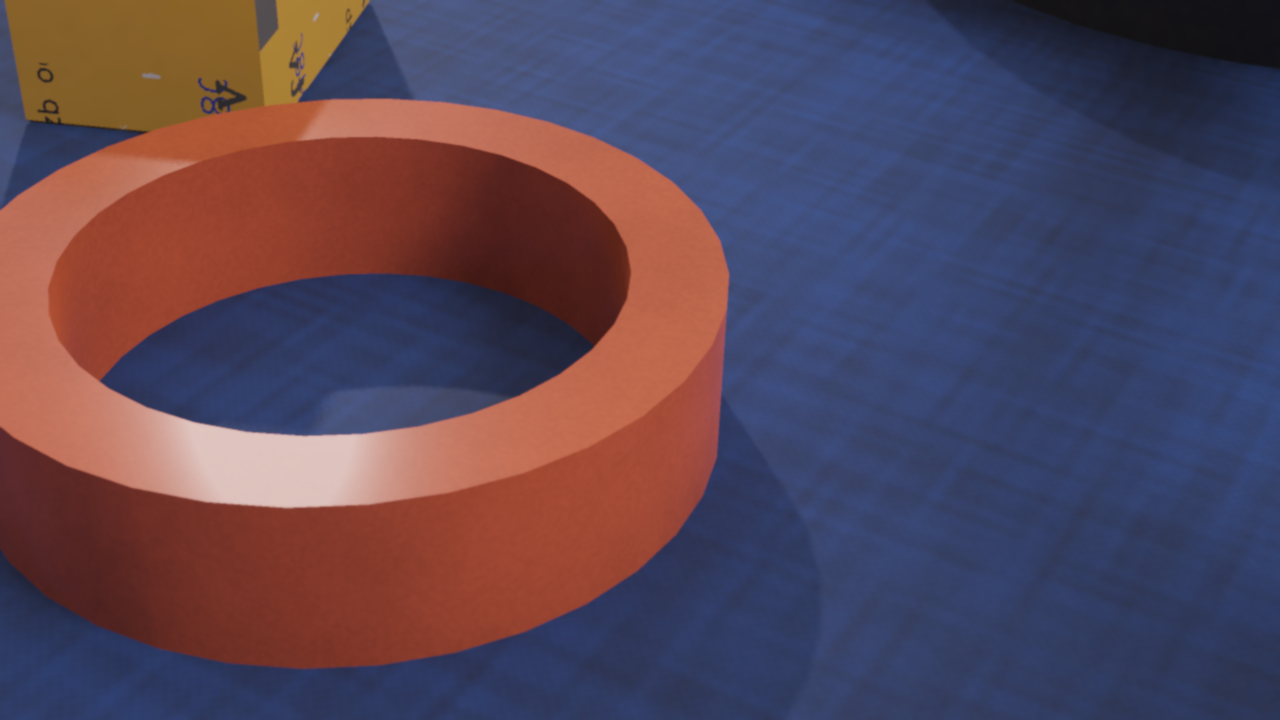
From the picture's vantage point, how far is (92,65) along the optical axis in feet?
1.023

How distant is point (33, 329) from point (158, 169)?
43 mm

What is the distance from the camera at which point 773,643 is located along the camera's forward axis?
0.213 metres

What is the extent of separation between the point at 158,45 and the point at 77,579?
12.8cm

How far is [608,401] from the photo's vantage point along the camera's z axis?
212 millimetres

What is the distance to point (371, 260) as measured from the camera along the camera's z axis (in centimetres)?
28.0

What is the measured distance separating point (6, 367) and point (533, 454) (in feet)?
0.216

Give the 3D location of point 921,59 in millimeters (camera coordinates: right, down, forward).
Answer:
(56, -60, 355)

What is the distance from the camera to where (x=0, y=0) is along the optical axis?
0.366 metres

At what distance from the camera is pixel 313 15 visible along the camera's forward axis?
0.333 metres

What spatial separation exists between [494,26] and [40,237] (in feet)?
0.467

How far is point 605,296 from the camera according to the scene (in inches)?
10.12

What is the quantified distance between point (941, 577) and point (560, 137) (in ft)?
0.299

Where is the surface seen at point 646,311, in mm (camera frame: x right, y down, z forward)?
(1, -6, 229)

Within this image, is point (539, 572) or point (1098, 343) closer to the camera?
point (539, 572)

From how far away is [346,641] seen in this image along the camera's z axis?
0.206 meters

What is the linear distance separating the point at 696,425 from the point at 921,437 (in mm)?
40

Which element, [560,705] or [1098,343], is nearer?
[560,705]

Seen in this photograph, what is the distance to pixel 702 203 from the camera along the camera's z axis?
0.995 feet

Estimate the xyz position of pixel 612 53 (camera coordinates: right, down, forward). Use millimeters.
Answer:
(-5, -61, 353)
